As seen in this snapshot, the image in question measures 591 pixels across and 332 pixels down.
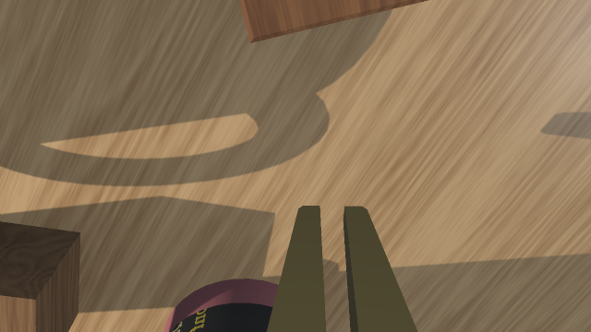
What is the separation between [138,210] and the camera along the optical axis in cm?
18.2

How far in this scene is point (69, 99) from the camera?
0.538 feet

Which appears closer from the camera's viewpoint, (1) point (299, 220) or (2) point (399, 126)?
(1) point (299, 220)

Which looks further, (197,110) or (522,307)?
(522,307)

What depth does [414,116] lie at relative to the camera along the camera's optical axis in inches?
6.80

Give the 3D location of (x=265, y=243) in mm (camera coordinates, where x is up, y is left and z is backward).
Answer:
(-30, 12, -191)

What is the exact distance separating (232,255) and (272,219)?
23 millimetres

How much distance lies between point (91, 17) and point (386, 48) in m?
0.10

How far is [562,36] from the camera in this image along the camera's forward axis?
16.4 centimetres

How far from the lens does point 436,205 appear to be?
0.616ft

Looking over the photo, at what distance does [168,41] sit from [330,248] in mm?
98

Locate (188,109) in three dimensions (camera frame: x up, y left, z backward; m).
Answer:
(0.020, 0.037, -0.167)

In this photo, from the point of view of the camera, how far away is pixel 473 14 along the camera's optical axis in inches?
6.28

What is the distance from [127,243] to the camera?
0.616 feet

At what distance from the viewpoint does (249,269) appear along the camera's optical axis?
195mm

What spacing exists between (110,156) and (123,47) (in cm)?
3.9
